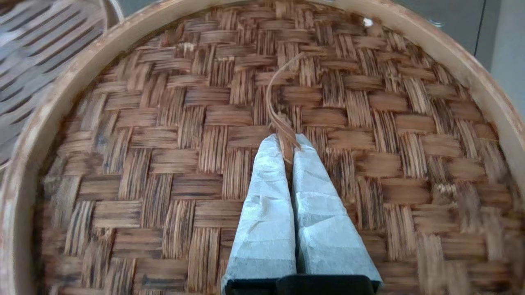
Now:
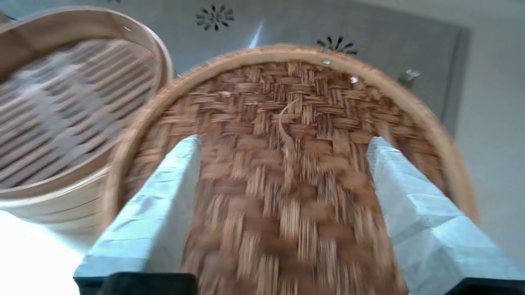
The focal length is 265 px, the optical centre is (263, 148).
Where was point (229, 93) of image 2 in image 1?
[192, 45]
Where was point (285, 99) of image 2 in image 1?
[274, 51]
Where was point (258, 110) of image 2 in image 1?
[236, 68]
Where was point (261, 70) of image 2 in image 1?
[239, 12]
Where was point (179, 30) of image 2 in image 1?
out of view
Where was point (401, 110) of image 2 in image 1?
[435, 61]
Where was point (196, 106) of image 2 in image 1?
[145, 66]
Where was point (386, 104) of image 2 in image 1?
[415, 54]
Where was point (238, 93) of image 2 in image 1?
[207, 45]
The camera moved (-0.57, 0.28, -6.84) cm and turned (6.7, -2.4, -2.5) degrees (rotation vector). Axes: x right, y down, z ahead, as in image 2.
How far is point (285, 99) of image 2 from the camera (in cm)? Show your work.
Same point in image 1: (274, 51)
Lens distortion: small
With the camera's turn undone = (274, 51) rotated by (-6.7, 2.4, 2.5) degrees = (288, 85)
Shift in y = 85 - 99 = -14 px
Pixels from centre = 85 - 148 = -63 px
Depth = (focal length * move down - pixels from centre * move ahead) / shift = (265 * 0.28 - (-63) * (-6.84)) / (-14) = (74.2 - 430.92) / (-14) = -356.72 / (-14) = 25.5 cm
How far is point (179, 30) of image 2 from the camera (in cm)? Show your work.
Same point in image 1: out of view, so can't triangulate
Estimated depth: about 55.9 cm
